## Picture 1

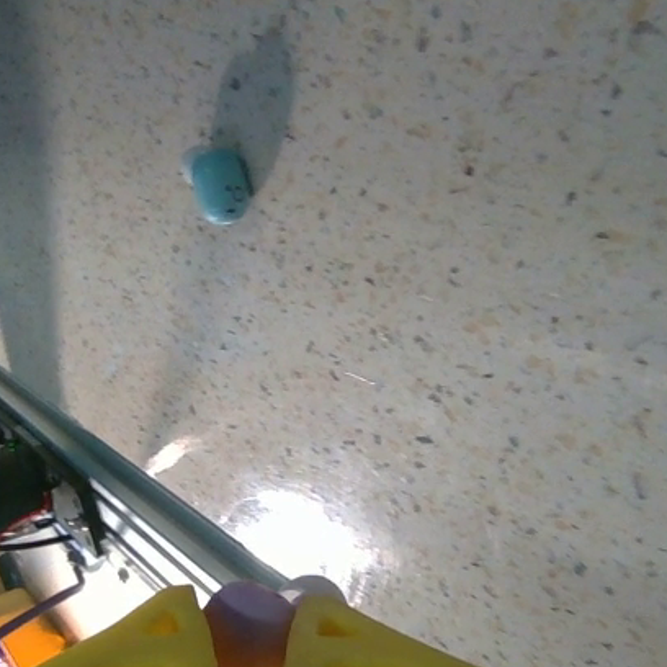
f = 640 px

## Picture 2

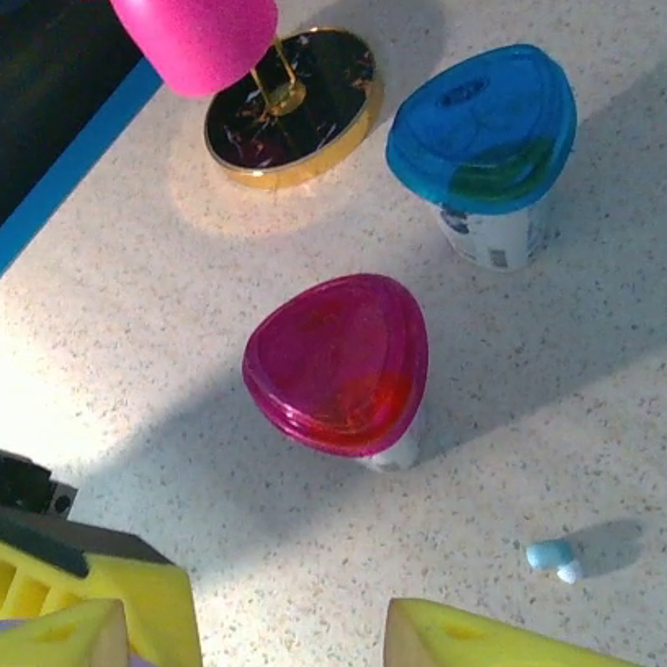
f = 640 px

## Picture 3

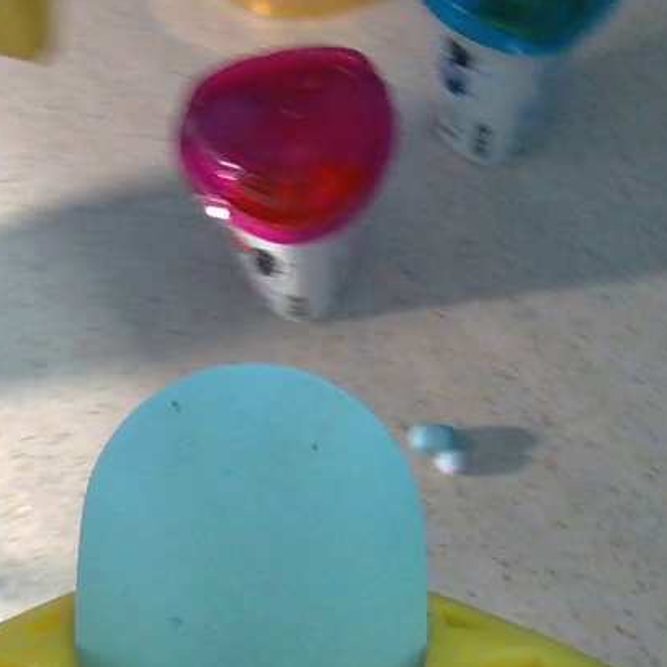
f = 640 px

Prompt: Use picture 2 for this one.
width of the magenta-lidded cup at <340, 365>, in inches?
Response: 3.7in wide.

